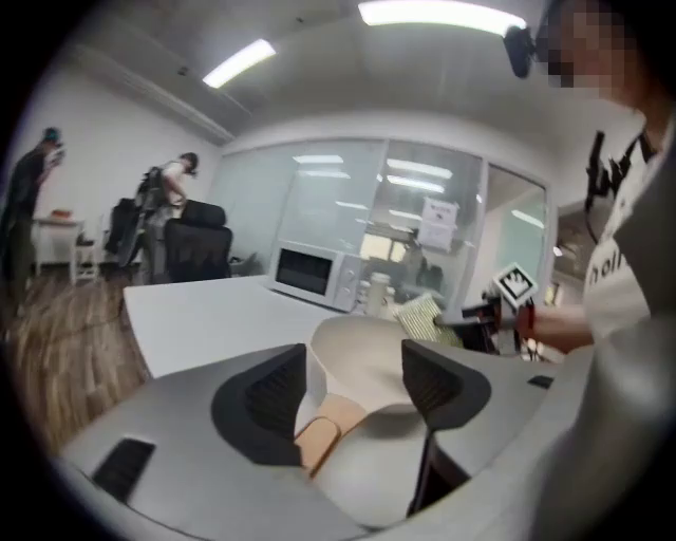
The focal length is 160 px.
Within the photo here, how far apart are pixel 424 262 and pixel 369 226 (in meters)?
0.62

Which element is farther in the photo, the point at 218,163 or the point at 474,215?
the point at 218,163

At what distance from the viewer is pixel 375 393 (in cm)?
26.4

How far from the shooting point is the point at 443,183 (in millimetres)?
1314

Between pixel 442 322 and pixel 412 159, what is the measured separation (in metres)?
1.73

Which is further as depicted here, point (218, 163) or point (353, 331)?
point (218, 163)

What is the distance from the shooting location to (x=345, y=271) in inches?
25.54

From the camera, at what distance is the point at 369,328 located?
0.46m

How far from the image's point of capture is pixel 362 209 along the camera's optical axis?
1554 millimetres

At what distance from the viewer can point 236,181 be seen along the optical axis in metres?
2.16

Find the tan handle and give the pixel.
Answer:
(320, 435)

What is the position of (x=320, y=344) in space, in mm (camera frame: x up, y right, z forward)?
(-176, -58, 326)

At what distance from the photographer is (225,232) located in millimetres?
1038

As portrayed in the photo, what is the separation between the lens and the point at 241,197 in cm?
208.5

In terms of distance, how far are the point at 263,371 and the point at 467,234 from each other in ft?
5.54

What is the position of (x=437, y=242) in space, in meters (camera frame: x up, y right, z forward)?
(0.207, 0.829, 1.340)

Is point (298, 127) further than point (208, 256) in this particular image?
Yes

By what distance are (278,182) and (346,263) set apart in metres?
1.89
